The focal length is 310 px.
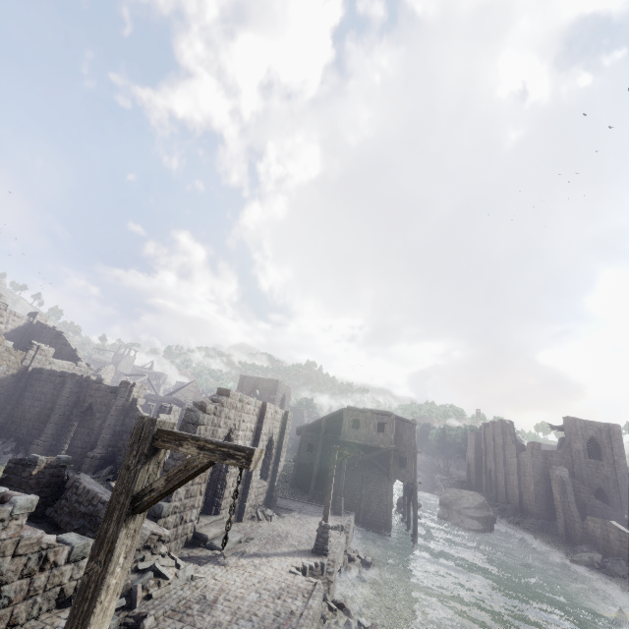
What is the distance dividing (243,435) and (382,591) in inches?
431

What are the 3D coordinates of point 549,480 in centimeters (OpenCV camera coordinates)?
(2996, 2108, 4003)

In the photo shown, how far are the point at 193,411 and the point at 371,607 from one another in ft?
40.2

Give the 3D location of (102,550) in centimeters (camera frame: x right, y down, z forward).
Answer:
(-205, 228, 304)

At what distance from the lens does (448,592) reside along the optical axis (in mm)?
18672

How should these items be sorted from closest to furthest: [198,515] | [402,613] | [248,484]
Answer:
1. [198,515]
2. [402,613]
3. [248,484]

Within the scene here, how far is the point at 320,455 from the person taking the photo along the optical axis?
110 feet

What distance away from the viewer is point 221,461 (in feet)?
9.97

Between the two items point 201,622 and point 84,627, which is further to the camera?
point 201,622

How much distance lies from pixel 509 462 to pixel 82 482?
55917mm

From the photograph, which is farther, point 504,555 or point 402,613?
point 504,555

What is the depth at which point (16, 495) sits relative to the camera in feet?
22.7

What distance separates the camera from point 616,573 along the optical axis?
1005 inches

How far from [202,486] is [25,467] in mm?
6445

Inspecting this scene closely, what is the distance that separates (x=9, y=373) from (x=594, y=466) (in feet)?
205

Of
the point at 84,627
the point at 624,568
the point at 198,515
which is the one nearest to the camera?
the point at 84,627

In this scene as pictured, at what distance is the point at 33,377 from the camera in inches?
965

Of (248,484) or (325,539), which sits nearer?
(325,539)

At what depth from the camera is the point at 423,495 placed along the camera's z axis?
55.5 metres

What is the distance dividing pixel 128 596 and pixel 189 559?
3.65m

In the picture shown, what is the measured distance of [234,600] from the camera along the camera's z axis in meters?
9.68

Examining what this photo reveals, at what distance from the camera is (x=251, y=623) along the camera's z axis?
28.4 ft

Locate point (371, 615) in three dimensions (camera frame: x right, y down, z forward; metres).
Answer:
(2.54, 13.29, 13.88)
